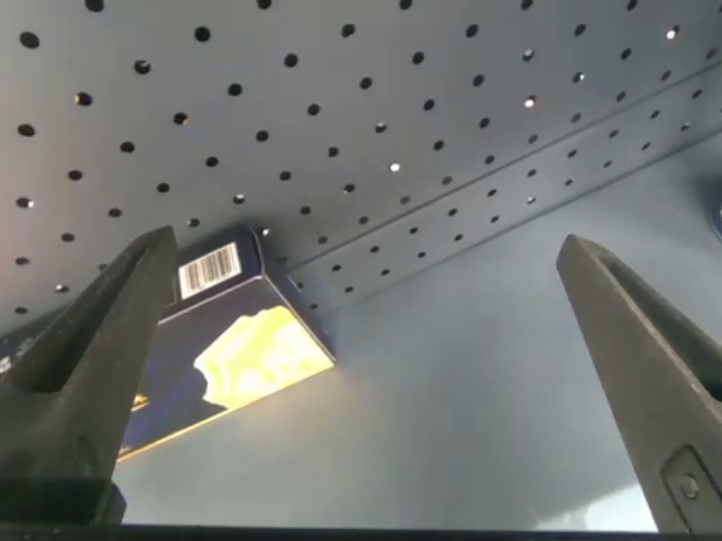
Who is nearer to the camera, pixel (354, 311) or pixel (486, 420)?
Answer:
pixel (486, 420)
distance from pixel (130, 123) to pixel (178, 414)? Measure in centimeters.
Answer:
16.4
What's the camera's distance to pixel (130, 123)? Measure in centimeters.
Answer:
17.5
Tell me which of pixel (597, 439) and pixel (330, 346) sits nearer to the lens.
Answer:
pixel (597, 439)
